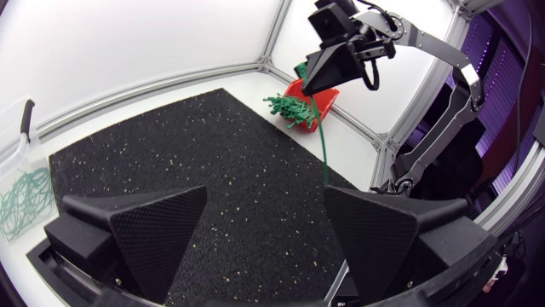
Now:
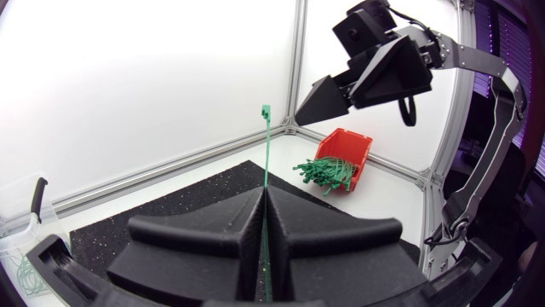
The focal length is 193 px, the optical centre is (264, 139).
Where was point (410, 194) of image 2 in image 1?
[365, 149]
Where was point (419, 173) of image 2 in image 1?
[377, 135]
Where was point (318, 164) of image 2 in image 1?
[287, 99]
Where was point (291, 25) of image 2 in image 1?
out of view
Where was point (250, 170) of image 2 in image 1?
[223, 96]
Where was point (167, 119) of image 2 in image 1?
[152, 41]
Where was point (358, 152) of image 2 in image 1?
[324, 99]
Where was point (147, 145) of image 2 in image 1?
[130, 65]
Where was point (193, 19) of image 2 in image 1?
out of view
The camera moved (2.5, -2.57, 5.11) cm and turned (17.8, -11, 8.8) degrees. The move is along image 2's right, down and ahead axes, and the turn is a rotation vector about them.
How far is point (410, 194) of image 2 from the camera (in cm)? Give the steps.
In image 1: (365, 149)
Lens distortion: too large to triangulate
Depth ≈ 52.0 cm
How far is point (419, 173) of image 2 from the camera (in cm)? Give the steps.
In image 1: (377, 135)
Lens distortion: too large to triangulate
Depth ≈ 57.2 cm
